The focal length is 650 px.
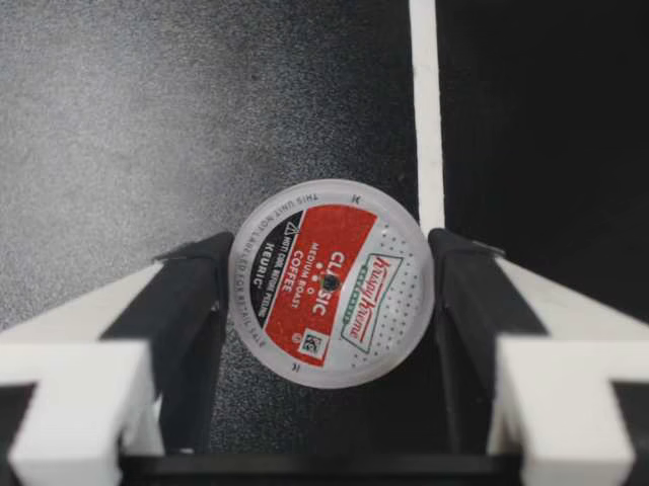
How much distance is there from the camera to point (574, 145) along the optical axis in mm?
228

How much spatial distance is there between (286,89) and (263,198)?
0.042 metres

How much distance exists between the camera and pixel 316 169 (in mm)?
238

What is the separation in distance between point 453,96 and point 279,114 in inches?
2.53

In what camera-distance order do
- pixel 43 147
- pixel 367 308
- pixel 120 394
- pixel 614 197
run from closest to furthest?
pixel 120 394
pixel 367 308
pixel 614 197
pixel 43 147

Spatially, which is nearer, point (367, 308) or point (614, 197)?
point (367, 308)

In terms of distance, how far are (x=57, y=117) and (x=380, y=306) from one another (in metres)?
0.184

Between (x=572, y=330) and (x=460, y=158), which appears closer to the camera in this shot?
(x=572, y=330)

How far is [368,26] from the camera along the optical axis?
0.784 feet

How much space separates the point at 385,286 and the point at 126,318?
0.055 m

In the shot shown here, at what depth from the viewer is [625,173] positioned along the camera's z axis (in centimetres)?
22.6

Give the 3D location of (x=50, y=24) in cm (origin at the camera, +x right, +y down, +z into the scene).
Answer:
(-10.7, -8.9, 25.3)

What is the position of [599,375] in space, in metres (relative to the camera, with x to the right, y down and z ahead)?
(0.028, 0.012, 0.064)

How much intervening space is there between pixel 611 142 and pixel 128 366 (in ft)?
0.682

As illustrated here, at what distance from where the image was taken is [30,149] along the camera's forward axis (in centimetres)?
25.1

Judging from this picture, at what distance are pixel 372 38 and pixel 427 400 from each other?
0.133 metres

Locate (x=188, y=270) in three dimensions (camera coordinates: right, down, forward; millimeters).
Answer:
(-20, 3, 99)

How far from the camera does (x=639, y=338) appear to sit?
0.228ft

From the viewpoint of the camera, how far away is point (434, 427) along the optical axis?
0.745 feet

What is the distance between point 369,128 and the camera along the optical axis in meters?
0.237

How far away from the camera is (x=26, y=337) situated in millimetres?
73

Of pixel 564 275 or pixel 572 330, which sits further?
pixel 564 275

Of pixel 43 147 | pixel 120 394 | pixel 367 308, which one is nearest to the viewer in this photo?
pixel 120 394
